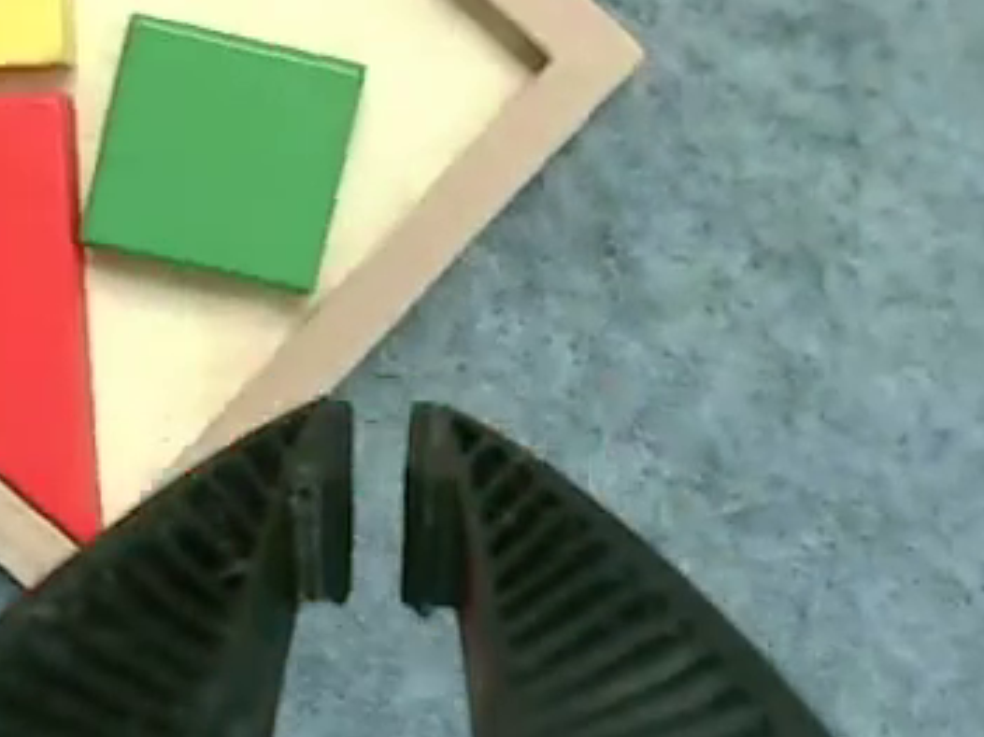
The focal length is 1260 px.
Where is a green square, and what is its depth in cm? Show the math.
Pixel: (220, 149)
Endpoints: (105, 128), (340, 181)
Apparent span = sqrt((340 - 105)**2 + (181 - 128)**2) = 241 px
Physical span ~ 3.5 cm
Depth = focal length * physical span / apparent span = 1260 * 3.5 / 241 = 18.3 cm
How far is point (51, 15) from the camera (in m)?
0.182
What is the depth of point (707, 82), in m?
0.195
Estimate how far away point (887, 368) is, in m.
0.198
